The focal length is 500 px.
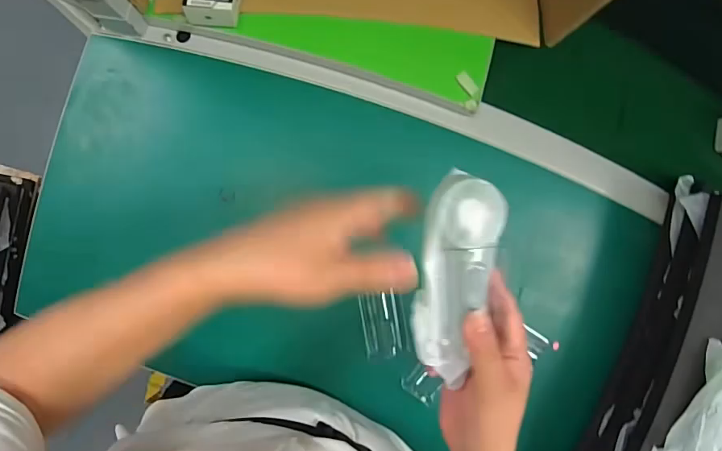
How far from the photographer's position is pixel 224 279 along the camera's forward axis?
10.88 inches

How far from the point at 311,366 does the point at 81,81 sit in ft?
1.348

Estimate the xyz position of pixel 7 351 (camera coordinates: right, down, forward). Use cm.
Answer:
(-21.0, 7.3, 23.5)

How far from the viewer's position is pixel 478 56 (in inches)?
19.09

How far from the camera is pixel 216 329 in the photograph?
0.514 metres

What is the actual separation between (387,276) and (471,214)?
2.57 inches

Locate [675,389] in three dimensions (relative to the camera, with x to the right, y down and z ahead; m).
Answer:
(0.330, 0.155, 0.413)

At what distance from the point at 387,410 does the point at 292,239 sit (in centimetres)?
29.4

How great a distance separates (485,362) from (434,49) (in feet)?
1.034

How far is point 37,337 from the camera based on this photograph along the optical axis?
24.1 cm

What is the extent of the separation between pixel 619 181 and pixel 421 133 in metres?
0.253

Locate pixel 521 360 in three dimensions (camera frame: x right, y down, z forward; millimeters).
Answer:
(113, 89, 319)

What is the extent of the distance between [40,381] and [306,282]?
6.68 inches

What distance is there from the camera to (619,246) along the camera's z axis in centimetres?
54.1

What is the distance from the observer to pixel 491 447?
308 millimetres

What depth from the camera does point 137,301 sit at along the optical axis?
0.262 m

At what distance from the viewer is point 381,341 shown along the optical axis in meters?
0.498

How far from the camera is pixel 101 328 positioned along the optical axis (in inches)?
9.95
